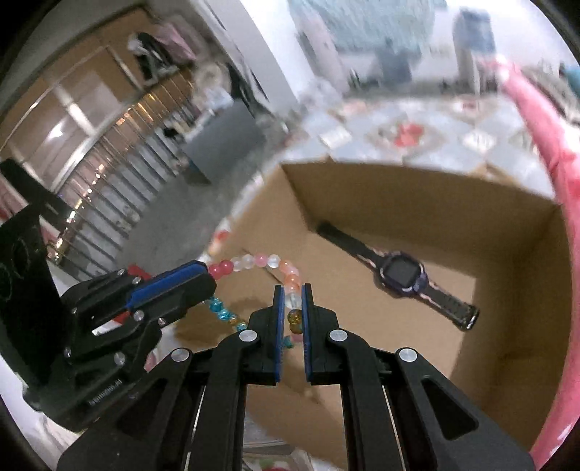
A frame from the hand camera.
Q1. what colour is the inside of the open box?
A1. light brown

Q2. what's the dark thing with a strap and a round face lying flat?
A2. it's a wristwatch.

Q3. For this image, determine the depth of the surface at (x=366, y=245). In inches, please. Reply in plain English.
A3. About 9.2 in from the camera.

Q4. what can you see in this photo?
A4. there's a black gripper, a string of colourful beads, a cardboard box with a watch in it, a patterned cloth, something pink along the right side and a railing in the background.

Q5. The surface at (x=396, y=402) and the wristwatch at (x=402, y=275): which one is nearer to the camera? Reply in plain English.
A5. The surface at (x=396, y=402) is closest.

